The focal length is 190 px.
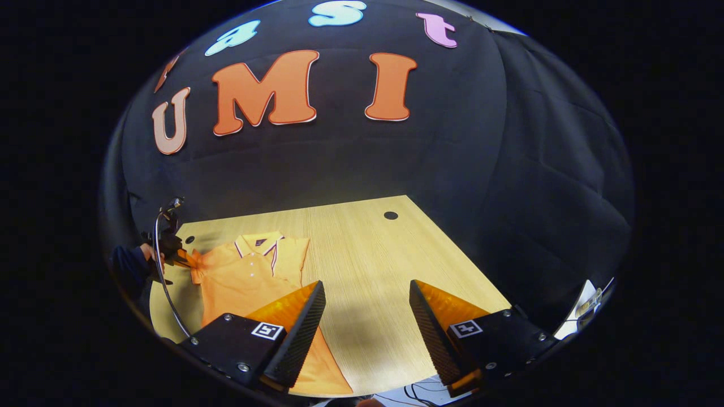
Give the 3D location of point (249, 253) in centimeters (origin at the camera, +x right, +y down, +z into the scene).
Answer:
(-33.7, 15.2, 44.3)

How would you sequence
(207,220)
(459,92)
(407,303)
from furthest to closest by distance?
(207,220) → (459,92) → (407,303)

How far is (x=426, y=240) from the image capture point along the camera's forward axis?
0.528 metres

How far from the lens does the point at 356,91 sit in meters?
0.444

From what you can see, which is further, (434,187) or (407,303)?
(434,187)

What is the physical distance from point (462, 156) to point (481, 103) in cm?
28.8

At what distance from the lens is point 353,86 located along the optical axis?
0.431 meters

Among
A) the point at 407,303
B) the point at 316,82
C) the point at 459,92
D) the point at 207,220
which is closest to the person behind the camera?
the point at 407,303

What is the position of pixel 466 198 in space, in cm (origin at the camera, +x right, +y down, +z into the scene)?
(45.3, -5.0, 70.2)

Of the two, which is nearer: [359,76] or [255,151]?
[359,76]

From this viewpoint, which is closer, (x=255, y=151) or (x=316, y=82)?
(x=316, y=82)

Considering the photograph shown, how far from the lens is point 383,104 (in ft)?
1.605

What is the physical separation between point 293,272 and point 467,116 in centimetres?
85.4

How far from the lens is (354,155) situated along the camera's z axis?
0.600 m

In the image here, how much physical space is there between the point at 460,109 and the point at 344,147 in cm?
48.5

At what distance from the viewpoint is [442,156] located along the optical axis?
2.211 ft

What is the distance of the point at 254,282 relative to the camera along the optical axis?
1.176 feet

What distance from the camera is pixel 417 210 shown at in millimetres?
693

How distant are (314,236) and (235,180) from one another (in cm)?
38.0

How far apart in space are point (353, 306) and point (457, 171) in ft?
2.305

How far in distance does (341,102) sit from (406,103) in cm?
21.8

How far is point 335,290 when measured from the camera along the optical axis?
37.3cm

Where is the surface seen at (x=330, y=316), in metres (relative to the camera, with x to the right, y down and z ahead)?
(-0.068, 0.254, 0.308)
